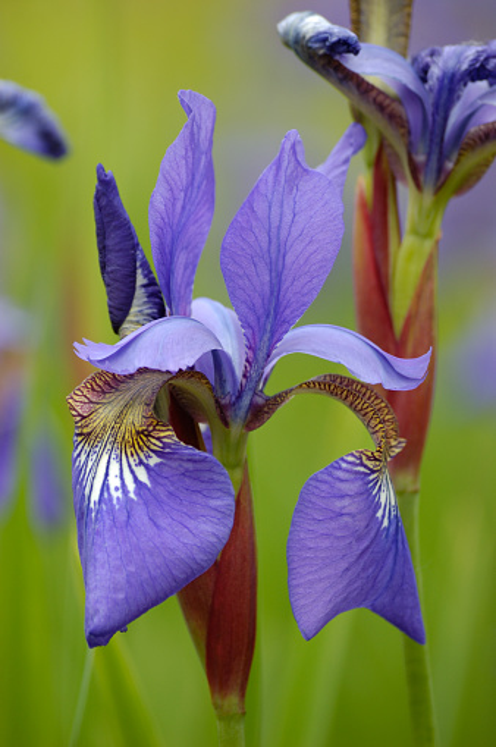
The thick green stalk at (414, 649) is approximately 0.003 m in width.
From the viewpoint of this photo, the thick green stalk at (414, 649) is 0.199 m away.
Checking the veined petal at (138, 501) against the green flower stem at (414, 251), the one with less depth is the veined petal.
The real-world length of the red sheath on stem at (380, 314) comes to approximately 0.057 m.
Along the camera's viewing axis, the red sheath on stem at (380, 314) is 0.210 m out.
